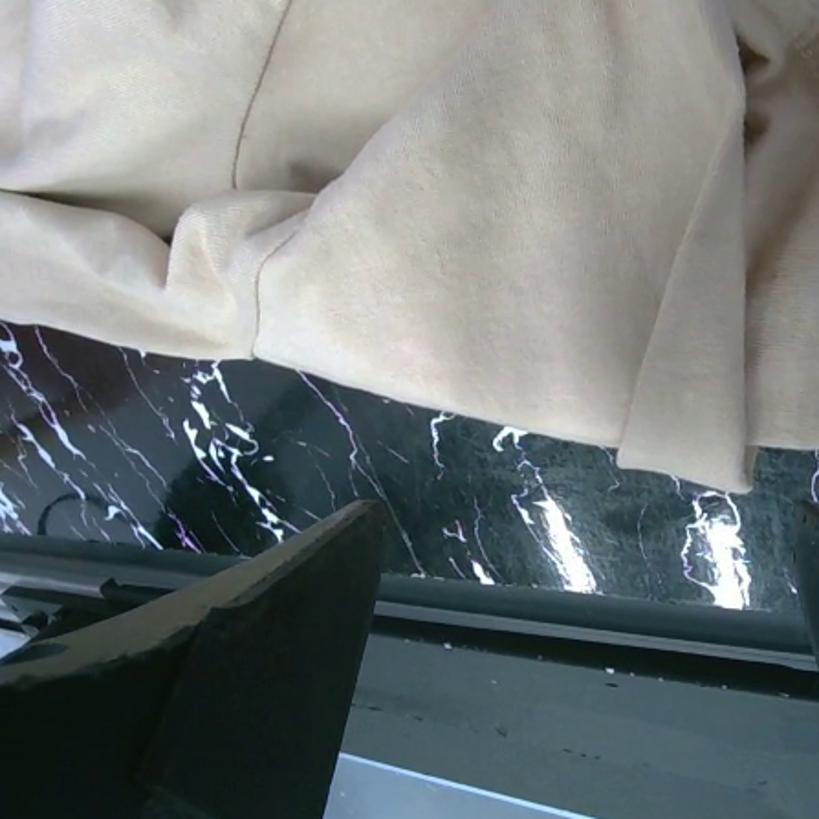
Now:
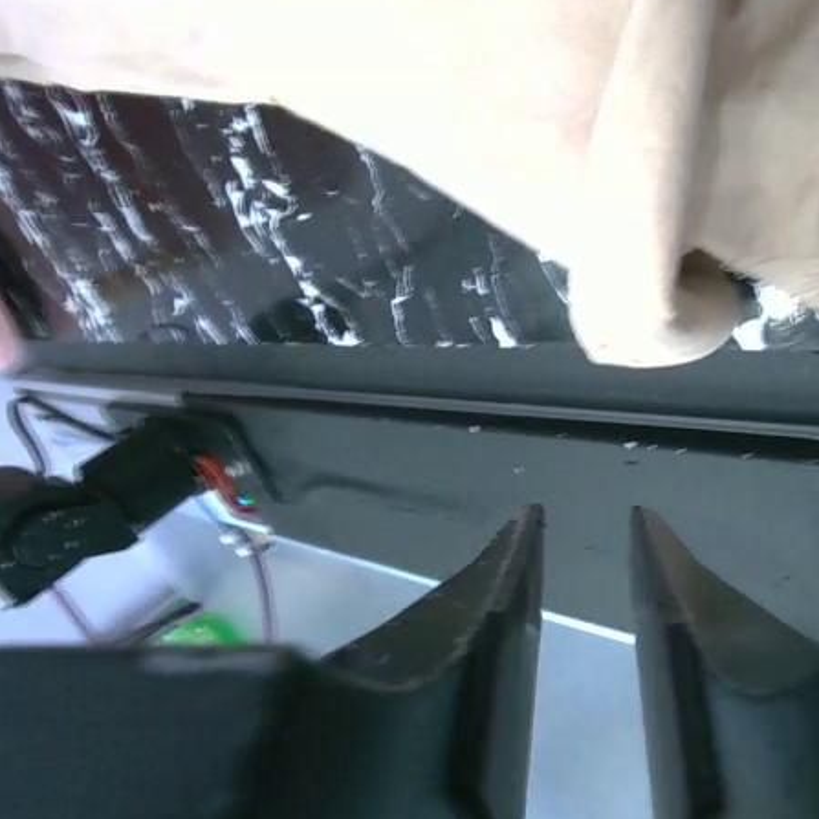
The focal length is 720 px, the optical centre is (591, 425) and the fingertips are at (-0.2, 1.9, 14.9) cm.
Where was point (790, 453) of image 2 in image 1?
[766, 685]
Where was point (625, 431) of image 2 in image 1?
[606, 657]
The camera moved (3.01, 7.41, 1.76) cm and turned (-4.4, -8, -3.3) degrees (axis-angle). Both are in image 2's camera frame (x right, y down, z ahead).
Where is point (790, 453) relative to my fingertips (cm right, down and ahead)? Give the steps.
In image 1: (766, 685)
Lens distortion: small
Without the rotation = (766, 685) rotated by (4.4, 8, 3.3) degrees = (857, 646)
Parallax in y = 646 - 453 = 193 px
Pixels from centre = 646 - 425 = 221 px
Depth = (focal length · move down - pixels from centre · move ahead) / parallax = (720 · 7.41 - 221 · 1.76) / 193 = (5335.2 - 388.96) / 193 = 4946.24 / 193 = 25.6 cm
Right of the camera = (x - centre x) · depth / focal length = (790 - 591) · 25.6 / 720 = 7.1 cm
Down from the camera = (y - centre y) · depth / focal length = (453 - 425) · 25.6 / 720 = 1.0 cm
From the fingertips = (right, down, depth) - fingertips = (7.1, 1.0, 25.6) - (-0.2, 1.9, 14.9) = (7.3, -0.9, 10.7) cm
Between the fingers? no
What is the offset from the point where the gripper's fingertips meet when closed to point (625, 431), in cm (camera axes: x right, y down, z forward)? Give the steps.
In image 1: (606, 657)
Lens distortion: small
Without the rotation = (606, 657) rotated by (4.4, 8, 3.3) degrees = (694, 603)
Parallax in y = 603 - 431 = 172 px
Pixels from centre = 603 - 425 = 178 px
Depth = (focal length · move down - pixels from centre · move ahead) / parallax = (720 · 7.41 - 178 · 1.76) / 172 = (5335.2 - 313.28) / 172 = 5021.92 / 172 = 29.2 cm
Right of the camera = (x - centre x) · depth / focal length = (625 - 591) · 29.2 / 720 = 1.4 cm
Down from the camera = (y - centre y) · depth / focal length = (431 - 425) · 29.2 / 720 = 0.2 cm
From the fingertips = (right, down, depth) - fingertips = (1.4, 0.2, 29.2) - (-0.2, 1.9, 14.9) = (1.6, -1.7, 14.3) cm
Between the fingers? no
